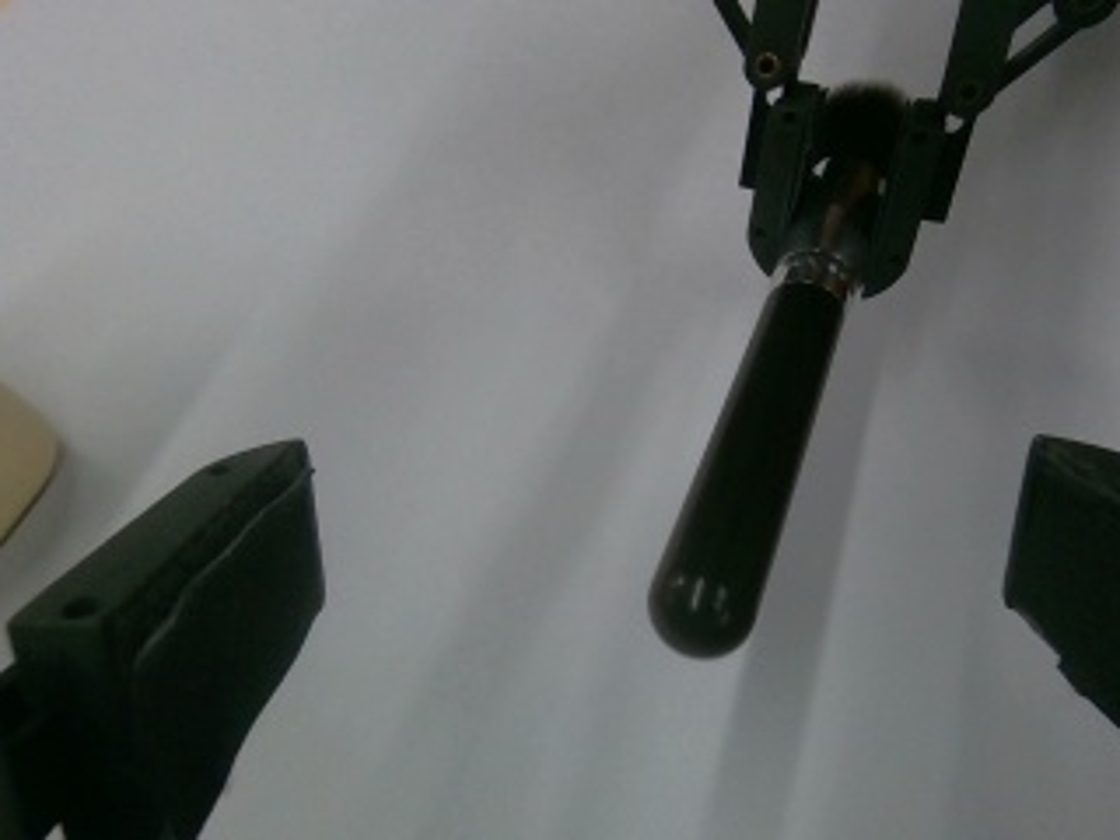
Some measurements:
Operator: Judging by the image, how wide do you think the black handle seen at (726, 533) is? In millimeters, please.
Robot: It's about 15 mm across.
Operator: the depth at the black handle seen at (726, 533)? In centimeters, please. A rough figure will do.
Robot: It's roughly 12 cm from the lens.
